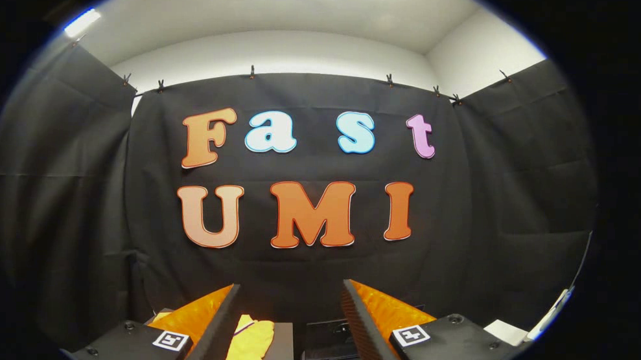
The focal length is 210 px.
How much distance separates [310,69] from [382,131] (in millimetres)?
610

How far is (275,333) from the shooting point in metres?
0.390

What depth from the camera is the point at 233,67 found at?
1.007 m

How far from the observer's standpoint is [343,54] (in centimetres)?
120.2

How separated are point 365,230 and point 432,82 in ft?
4.867

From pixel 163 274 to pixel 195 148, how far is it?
28.27 inches

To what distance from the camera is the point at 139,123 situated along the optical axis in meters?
0.734

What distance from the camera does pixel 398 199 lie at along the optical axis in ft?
3.268

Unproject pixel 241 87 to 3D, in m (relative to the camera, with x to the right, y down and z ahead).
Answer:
(-0.402, -0.586, 0.965)

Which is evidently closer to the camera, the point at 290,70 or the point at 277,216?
the point at 277,216

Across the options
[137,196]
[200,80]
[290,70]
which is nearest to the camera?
[137,196]

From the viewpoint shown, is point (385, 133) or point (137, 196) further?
point (385, 133)

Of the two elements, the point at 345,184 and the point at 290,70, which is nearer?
the point at 345,184

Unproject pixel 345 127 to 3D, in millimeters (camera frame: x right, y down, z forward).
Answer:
(132, -301, 1020)

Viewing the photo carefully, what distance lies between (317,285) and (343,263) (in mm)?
167

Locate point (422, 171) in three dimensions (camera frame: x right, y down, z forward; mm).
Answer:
(570, -62, 1066)

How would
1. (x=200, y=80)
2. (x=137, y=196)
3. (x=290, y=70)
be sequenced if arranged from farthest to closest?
(x=290, y=70), (x=200, y=80), (x=137, y=196)

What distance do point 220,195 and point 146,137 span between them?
55.4 centimetres

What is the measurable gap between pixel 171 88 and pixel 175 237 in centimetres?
96.7

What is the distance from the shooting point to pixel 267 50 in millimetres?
1083

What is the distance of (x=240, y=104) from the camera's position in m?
0.941

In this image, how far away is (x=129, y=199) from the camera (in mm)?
638

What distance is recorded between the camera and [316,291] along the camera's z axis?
2.755 feet
